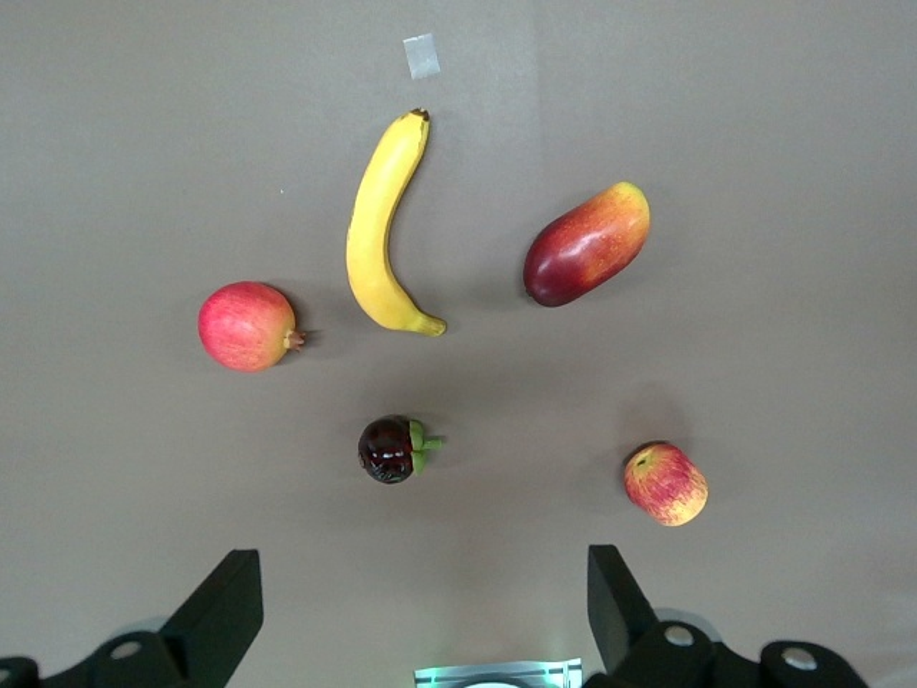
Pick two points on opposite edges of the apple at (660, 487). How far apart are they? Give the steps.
Real size ≈ 6.5 cm
Edge pixels: (640, 508), (690, 458)
Size in pixels = √((690 - 640)² + (508 - 458)²) = 71 px
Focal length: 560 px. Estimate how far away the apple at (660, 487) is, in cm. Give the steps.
Depth = focal length · real size / size in pixels = 560 · 6.5 / 71 = 51.3 cm
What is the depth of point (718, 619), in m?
0.620
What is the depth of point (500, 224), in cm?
48.7
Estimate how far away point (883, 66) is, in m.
0.444
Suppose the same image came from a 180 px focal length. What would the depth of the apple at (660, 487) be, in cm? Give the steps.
Depth = focal length · real size / size in pixels = 180 · 6.5 / 71 = 16.5 cm
